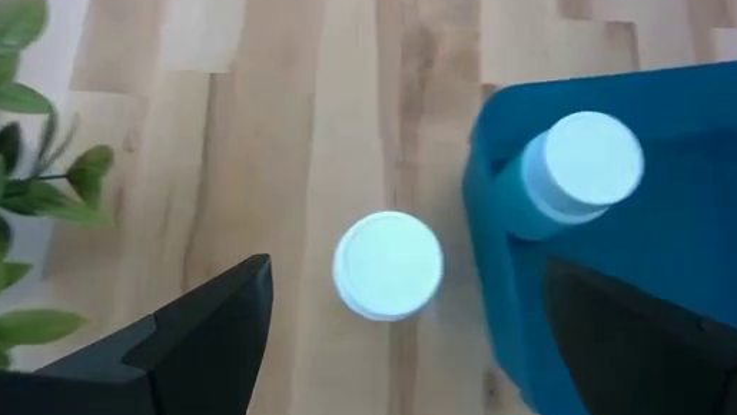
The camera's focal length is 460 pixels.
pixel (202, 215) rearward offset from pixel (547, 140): 6.3 cm
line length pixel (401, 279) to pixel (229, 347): 8.3 cm
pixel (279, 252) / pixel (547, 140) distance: 13.2 cm
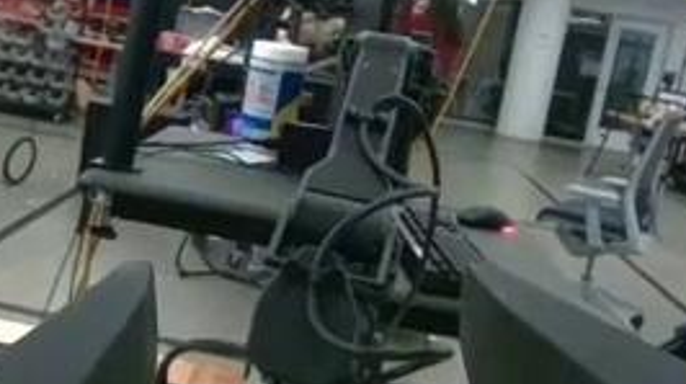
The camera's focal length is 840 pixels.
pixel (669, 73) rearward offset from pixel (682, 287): 143.2 cm
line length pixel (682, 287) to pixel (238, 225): 326.7 cm
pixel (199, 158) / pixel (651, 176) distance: 315.8 cm
